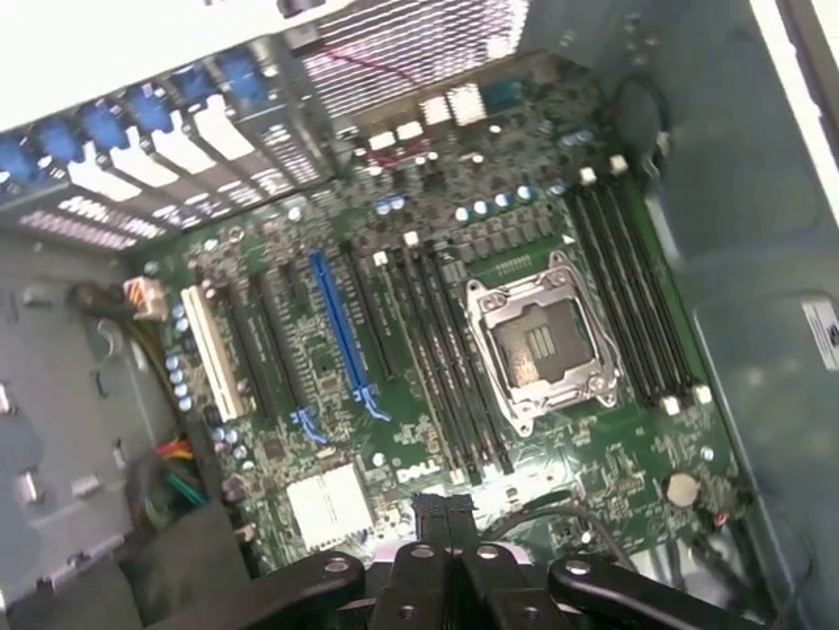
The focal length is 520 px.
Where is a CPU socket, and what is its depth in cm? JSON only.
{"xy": [546, 347], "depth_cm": 32.6}
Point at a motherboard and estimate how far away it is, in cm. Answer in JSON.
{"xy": [452, 318], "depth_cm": 32.4}
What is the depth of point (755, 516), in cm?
32.2
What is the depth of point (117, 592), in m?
0.210
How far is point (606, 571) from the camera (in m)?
0.093
